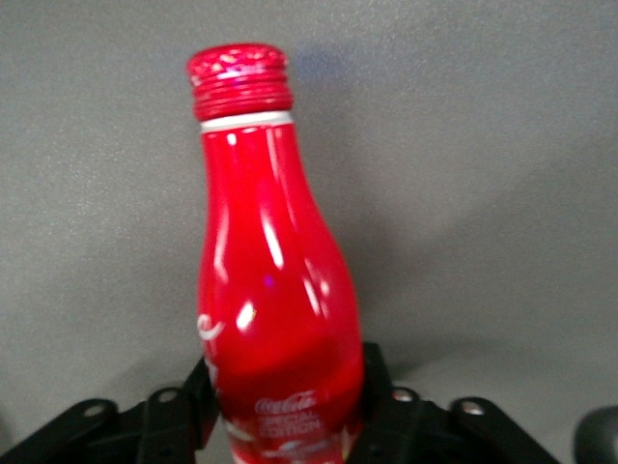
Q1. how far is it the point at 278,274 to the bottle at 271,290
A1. 0.2 in

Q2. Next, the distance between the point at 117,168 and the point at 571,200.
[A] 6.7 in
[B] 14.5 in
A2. [A] 6.7 in

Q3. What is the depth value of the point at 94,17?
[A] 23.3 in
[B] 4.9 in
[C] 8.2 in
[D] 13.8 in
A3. [B] 4.9 in

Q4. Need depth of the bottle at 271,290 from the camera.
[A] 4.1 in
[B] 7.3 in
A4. [A] 4.1 in

